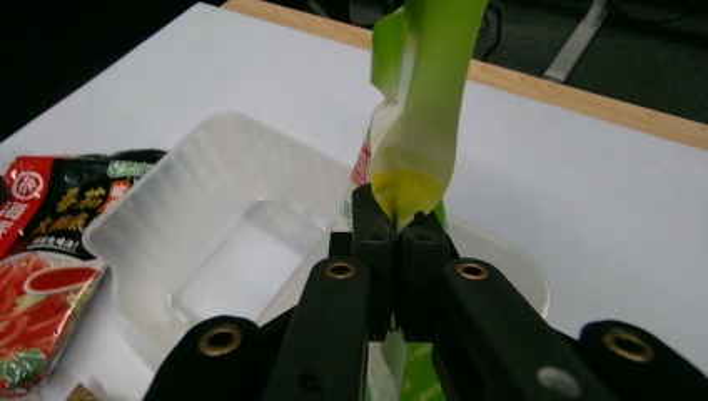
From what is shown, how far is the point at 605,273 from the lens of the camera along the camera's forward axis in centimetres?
25.1

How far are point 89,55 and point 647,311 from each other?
850mm

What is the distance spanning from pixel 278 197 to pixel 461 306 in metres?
0.263

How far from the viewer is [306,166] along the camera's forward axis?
24.1 centimetres

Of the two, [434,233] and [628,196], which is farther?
[628,196]

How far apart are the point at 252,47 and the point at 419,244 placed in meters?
0.438

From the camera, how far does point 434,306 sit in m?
0.078

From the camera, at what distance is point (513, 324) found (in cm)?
5.8

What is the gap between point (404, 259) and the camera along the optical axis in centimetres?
8.4

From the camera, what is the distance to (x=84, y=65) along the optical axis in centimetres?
64.2

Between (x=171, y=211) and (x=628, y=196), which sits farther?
(x=628, y=196)

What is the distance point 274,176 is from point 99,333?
17.7 cm

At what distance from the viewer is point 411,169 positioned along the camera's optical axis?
0.307 ft

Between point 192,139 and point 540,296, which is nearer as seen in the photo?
point 540,296

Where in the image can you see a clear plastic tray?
(212, 239)

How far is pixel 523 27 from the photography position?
1.445 metres

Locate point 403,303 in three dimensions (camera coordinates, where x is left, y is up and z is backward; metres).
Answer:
(-0.012, -0.024, -0.084)

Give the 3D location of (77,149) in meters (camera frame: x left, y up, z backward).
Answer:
(0.296, 0.054, -0.387)
